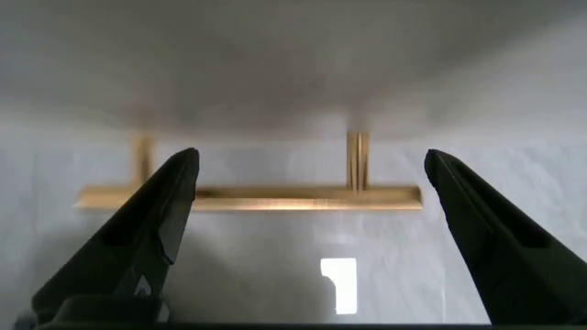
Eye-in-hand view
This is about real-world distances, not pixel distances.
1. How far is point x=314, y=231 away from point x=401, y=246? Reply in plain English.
A straight line from point x=314, y=231 to point x=401, y=246 would be 16.0 centimetres long.
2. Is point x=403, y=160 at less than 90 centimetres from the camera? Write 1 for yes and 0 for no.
1
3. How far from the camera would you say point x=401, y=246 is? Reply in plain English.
The camera is separated from point x=401, y=246 by 53.9 centimetres.
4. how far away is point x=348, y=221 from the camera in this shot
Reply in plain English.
In this image, the depth of point x=348, y=221 is roughly 54.4 centimetres.
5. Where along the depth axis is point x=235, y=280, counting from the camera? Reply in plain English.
In this image, the depth of point x=235, y=280 is roughly 55.3 centimetres.
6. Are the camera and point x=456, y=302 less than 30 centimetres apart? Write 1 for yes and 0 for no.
0
